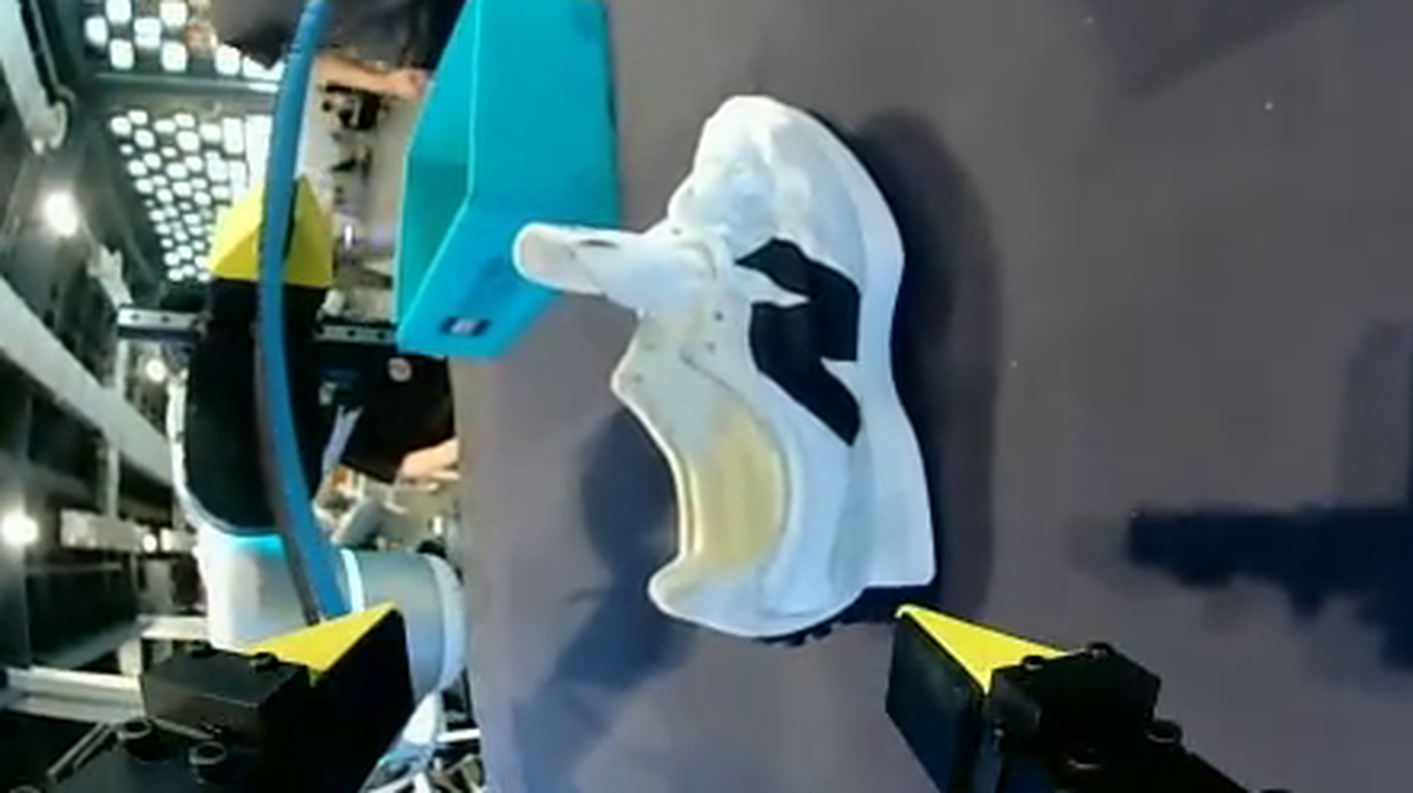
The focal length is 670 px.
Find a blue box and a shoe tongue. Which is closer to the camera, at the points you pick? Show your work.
Blue box: pixel (513, 148), depth ~ 54.5 cm
Shoe tongue: pixel (653, 273), depth ~ 27.4 cm
Comparison: 27.4 < 54.5
Closer: shoe tongue
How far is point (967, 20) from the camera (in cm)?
27.5
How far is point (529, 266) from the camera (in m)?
0.29
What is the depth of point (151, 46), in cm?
484.7
